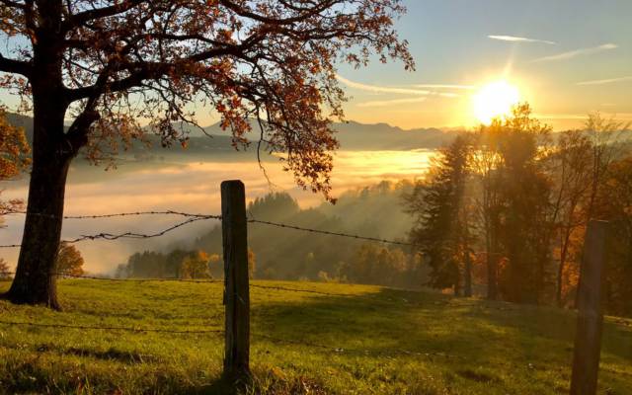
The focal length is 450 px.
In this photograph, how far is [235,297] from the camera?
19.1 ft

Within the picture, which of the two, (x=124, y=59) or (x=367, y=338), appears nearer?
(x=124, y=59)

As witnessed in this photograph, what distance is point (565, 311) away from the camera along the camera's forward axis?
31125 millimetres

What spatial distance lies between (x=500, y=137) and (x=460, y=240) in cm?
968

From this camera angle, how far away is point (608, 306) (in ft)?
136

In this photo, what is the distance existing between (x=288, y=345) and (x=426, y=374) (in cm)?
512

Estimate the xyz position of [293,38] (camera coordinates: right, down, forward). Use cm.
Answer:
(-76, -548, 1557)

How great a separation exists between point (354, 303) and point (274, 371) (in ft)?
74.9

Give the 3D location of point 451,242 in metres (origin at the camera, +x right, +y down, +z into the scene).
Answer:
(11.98, 3.96, 40.00)

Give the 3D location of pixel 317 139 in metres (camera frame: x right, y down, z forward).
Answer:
(0.05, -2.07, 16.25)

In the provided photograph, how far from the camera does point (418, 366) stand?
11453 millimetres

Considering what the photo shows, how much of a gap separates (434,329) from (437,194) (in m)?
24.9

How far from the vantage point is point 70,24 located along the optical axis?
48.1 ft

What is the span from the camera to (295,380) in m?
6.79

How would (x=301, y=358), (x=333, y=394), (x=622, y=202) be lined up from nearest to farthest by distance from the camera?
(x=333, y=394) → (x=301, y=358) → (x=622, y=202)

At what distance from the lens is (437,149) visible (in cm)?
4525

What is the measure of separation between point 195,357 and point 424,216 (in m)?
38.3

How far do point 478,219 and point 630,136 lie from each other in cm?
1386

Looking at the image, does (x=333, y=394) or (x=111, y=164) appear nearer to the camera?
(x=333, y=394)

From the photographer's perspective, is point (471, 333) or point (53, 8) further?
point (471, 333)

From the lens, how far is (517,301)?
4056 centimetres

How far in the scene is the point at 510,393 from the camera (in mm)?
10711

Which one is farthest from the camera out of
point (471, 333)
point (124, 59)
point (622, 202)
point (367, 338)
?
point (622, 202)
